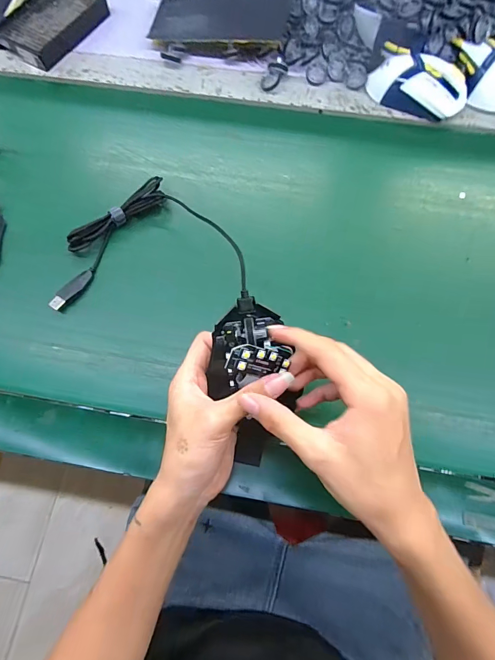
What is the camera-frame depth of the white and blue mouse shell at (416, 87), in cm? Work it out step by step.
Opposite edges: (370, 73), (466, 103)
Real size across the line of sight ≈ 12.2 cm
Size in pixels = √((466 - 370)² + (103 - 73)²) = 101 px
Focal length ≈ 370 px
Distance = focal length × real size / size in pixels = 370 × 12.2 / 101 = 44.7 cm
